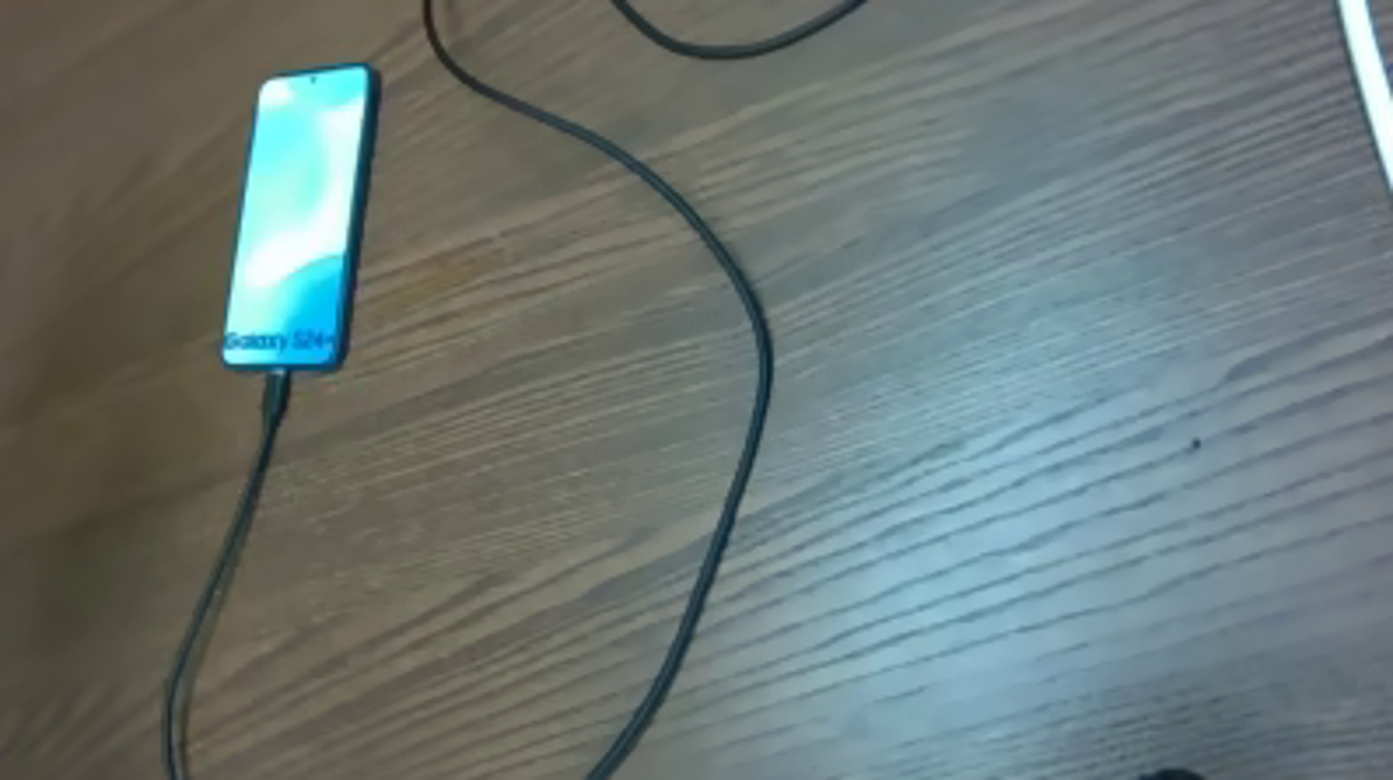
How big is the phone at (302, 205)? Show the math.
True span: about 15.5 cm
Edge pixels: (281, 367), (320, 73)
Apparent span = sqrt((320 - 281)^2 + (367 - 73)^2) = 297 px
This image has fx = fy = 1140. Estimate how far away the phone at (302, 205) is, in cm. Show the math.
Distance = focal length * true span / apparent span = 1140 * 15.5 / 297 = 59.5 cm
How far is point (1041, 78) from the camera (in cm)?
43.6
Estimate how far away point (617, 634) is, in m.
0.471
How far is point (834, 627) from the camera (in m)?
0.433
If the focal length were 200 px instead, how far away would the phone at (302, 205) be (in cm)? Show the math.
Distance = focal length * true span / apparent span = 200 * 15.5 / 297 = 10.4 cm
